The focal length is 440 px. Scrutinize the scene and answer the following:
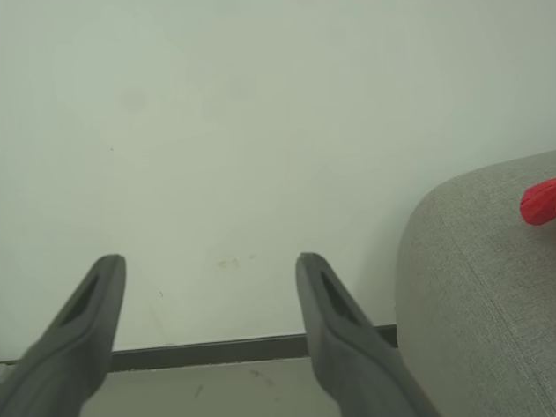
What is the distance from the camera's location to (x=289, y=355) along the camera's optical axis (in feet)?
2.573

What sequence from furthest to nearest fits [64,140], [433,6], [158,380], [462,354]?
[158,380] > [64,140] > [433,6] > [462,354]

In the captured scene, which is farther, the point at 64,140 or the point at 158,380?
the point at 158,380

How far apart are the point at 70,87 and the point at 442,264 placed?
0.506 metres

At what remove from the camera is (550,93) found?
550mm

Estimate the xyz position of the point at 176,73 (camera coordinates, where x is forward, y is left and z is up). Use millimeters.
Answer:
(559, 130, 171)

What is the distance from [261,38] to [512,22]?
0.902ft

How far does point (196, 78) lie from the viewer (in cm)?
56.1

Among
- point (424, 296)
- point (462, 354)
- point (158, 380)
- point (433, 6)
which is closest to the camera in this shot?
point (462, 354)

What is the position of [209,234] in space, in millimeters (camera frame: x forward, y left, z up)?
(670, 108, -39)

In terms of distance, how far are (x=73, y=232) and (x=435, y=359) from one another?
1.853 feet

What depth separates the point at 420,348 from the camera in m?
0.450

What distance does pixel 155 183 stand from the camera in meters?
0.632

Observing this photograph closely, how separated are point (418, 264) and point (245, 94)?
294 millimetres

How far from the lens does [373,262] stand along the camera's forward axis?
2.233 ft

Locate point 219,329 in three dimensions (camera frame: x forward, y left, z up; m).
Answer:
(0.766, 0.106, -0.219)

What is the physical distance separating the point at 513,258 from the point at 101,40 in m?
0.511

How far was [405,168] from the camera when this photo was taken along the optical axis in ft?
1.984

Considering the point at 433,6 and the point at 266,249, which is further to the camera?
the point at 266,249

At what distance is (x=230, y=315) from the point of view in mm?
750

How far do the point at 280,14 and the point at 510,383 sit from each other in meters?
0.438

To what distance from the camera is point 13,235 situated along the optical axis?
2.260ft
